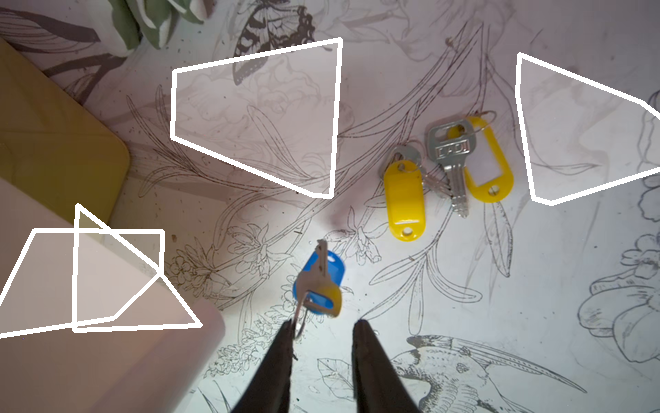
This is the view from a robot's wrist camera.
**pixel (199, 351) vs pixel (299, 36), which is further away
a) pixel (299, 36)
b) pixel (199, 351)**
a

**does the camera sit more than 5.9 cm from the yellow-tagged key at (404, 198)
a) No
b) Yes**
b

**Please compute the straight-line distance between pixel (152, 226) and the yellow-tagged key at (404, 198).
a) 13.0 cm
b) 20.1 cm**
b

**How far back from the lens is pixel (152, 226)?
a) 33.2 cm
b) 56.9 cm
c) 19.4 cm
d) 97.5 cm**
c

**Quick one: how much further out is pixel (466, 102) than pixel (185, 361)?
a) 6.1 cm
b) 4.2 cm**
b

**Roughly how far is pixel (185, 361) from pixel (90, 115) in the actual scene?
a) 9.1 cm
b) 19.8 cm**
b

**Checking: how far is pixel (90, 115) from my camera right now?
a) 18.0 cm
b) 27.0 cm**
a

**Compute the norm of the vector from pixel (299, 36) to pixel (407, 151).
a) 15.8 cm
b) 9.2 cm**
b

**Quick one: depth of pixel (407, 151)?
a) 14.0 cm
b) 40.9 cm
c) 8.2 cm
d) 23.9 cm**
a

